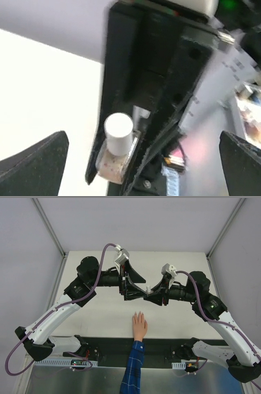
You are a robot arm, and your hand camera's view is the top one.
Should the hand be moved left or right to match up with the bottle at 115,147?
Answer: left
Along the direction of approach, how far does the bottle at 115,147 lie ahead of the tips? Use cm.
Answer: 0.7 cm
